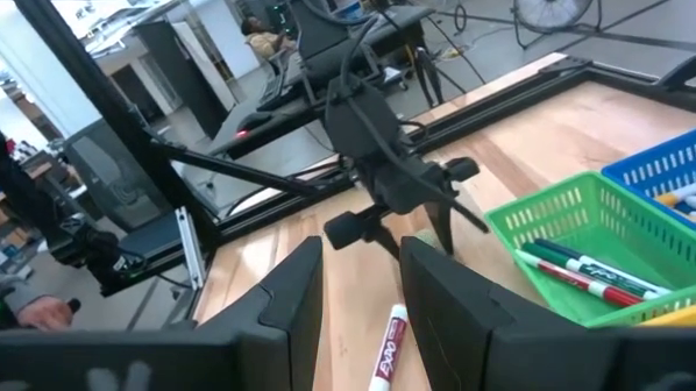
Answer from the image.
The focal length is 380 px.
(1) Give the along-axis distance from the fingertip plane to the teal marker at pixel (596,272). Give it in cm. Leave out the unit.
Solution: 17.9
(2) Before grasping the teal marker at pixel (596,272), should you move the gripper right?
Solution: yes
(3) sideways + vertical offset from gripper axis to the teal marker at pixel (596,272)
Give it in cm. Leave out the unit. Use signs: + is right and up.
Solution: (22.2, -12.9)
